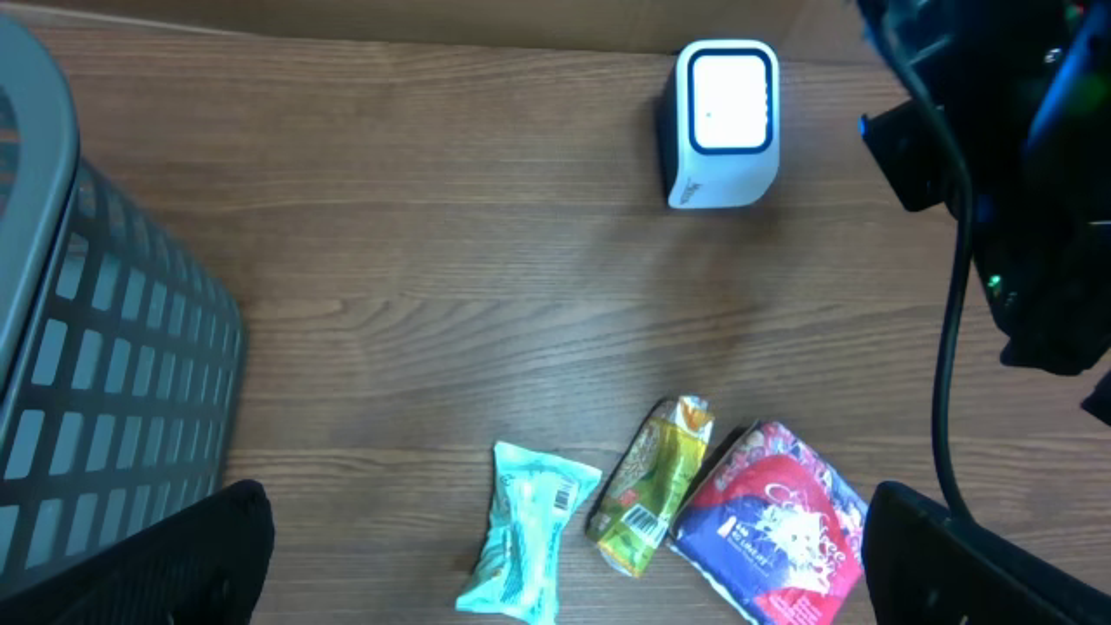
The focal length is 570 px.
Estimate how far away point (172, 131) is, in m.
0.497
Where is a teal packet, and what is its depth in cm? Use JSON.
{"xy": [528, 533], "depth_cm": 41.6}
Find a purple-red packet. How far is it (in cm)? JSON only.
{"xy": [775, 519], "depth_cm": 40.7}
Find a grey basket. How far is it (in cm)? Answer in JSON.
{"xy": [87, 348], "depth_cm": 24.9}
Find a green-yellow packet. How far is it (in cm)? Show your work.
Position in the image: (651, 486)
Edge pixels: (608, 559), (697, 396)
Size in the image = sqrt((697 - 608)^2 + (559 - 396)^2) = 186 px
Actual size: about 13.6 cm
Depth = focal length * actual size / size in the image = 570 * 13.6 / 186 = 41.7 cm
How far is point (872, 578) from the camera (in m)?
0.090
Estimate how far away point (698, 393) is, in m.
0.489
